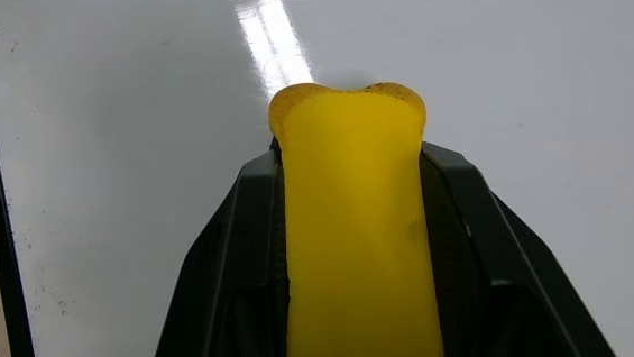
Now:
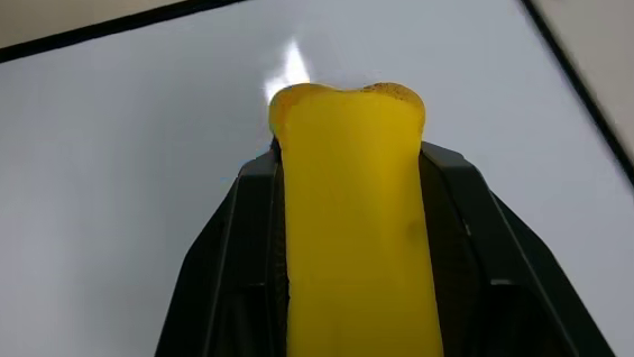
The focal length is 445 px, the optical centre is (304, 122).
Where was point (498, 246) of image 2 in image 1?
on the gripper
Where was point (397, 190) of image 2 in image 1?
moved
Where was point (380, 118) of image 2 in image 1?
moved
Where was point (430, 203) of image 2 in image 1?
on the gripper
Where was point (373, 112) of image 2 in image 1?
moved
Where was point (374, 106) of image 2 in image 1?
moved
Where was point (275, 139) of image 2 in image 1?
on the gripper
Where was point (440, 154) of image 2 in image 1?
on the gripper
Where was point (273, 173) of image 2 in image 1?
on the gripper
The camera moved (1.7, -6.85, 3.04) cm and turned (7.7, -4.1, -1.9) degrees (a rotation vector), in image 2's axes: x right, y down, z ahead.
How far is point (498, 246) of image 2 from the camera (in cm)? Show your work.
Match in image 1: it moves with the camera, so can't triangulate
Depth ≈ 6.6 cm
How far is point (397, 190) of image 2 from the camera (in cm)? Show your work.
Match in image 1: it moved, so can't triangulate
Depth ≈ 8.5 cm
